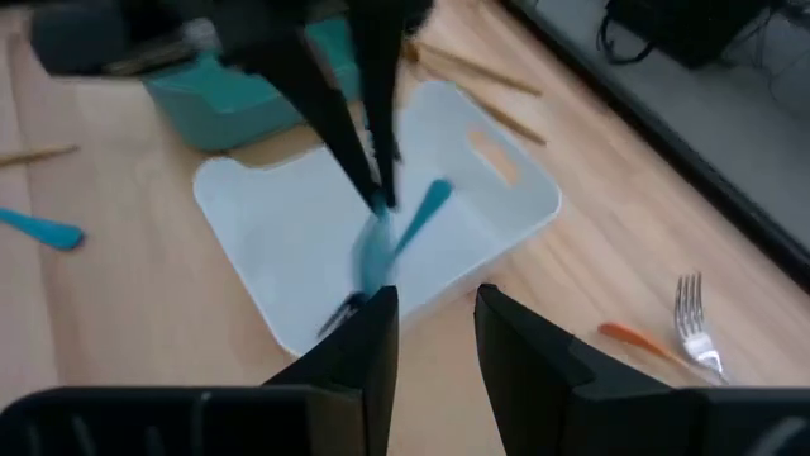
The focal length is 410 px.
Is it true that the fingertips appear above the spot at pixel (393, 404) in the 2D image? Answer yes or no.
Yes
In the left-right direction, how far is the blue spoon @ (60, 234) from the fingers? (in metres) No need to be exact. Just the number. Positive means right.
-0.25
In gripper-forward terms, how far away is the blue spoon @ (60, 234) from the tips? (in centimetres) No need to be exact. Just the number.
16
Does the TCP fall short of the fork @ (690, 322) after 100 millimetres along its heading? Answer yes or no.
Yes
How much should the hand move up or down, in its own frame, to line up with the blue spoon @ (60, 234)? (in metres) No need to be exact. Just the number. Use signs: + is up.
-0.05
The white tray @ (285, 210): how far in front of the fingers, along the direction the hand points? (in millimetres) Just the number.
209
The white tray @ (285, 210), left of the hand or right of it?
left
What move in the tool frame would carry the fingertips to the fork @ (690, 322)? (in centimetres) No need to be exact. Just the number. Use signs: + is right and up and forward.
+21, -12, +18
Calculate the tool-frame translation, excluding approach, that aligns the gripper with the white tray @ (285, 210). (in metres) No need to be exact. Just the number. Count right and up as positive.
-0.10, -0.04
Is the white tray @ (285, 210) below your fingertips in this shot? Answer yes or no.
No
